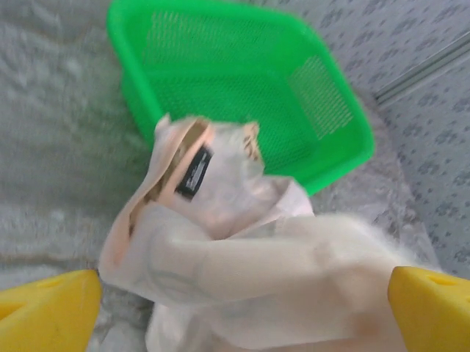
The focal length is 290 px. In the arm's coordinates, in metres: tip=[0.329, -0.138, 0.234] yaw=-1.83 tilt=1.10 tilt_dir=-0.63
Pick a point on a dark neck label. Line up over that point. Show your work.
Dark neck label: pixel (194, 170)
Going straight down, the gripper lands at: (100, 320)
Error right in the picture: about 0.026 m
Error up in the picture: about 0.105 m
Picture right, in the arm's axes = (cos(yaw), sin(yaw)) = (cos(-1.83), sin(-1.83)) = (-0.256, -0.967)
Picture up, in the arm's axes = (-sin(yaw), cos(yaw)) = (0.967, -0.256)
Move = error right * picture right + error up * picture up = 0.026 * (-0.256, -0.967) + 0.105 * (0.967, -0.256) = (0.095, -0.052) m
Target = tip + move = (0.329, -0.138) + (0.095, -0.052) = (0.424, -0.190) m
Length of the move = sqrt(0.095^2 + (-0.052)^2) = 0.108 m
Lined up before moving (within 0.02 m)? 0.108 >= 0.02, so no
